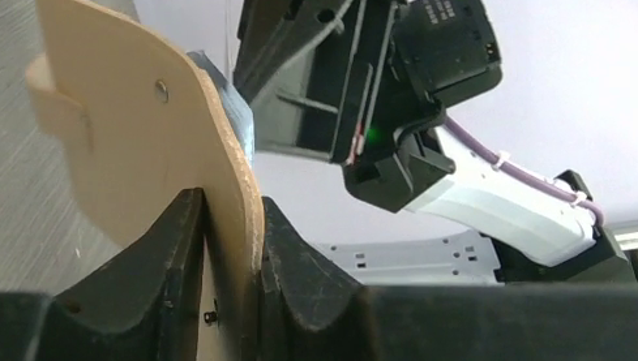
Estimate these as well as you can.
(1) The spot at (x=527, y=138) closer than 150 centimetres to the lens?
Solution: yes
(2) The spot at (x=393, y=236) closer than 40 centimetres to the lens?
Solution: no
(3) The spot at (x=339, y=279) closer than 4 centimetres to the lens?
Solution: no
(4) The spot at (x=269, y=17) closer than 50 centimetres to the lens?
Solution: yes
(5) The spot at (x=592, y=280) closer than 20 centimetres to the lens?
Solution: no
